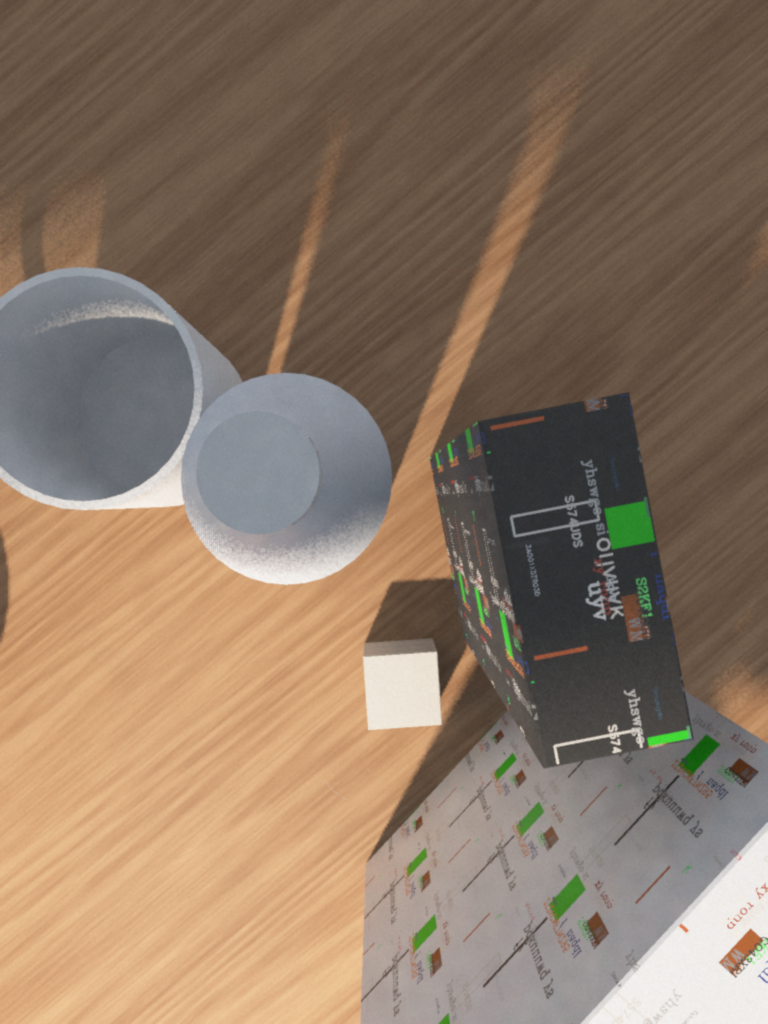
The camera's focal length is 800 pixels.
Q1. please estimate depth for the bottle near <285, 478>
(in millimetres)
A1. 194

Q2. Which is nearer in depth, the cube near <402, 684> or the box near <564, 578>?
A2. box

Q3. Can you measure the box near <564, 578> to the bottle near <285, 478> in millimetres?
A3. 75

Q4. Point <412, 958> — depth in millimetres?
A4. 281

Q5. which one closer to camera, point <694, 710> or point <149, 393>?
A5. point <694, 710>

